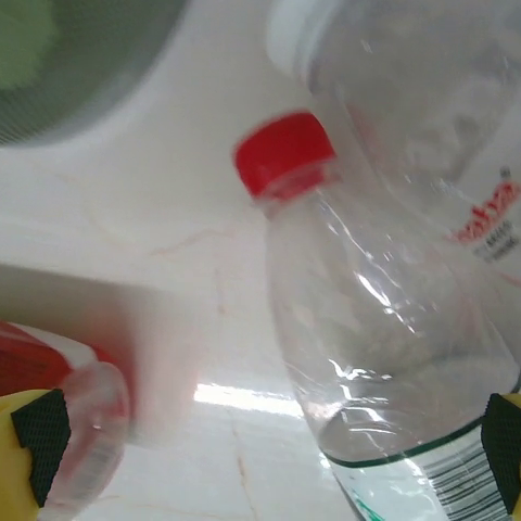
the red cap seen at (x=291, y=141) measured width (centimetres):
1.9
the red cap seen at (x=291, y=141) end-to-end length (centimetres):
3.2
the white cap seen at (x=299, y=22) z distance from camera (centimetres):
12.7
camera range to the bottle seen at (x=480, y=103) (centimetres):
9.8
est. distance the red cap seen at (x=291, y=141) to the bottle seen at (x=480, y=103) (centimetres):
5.7
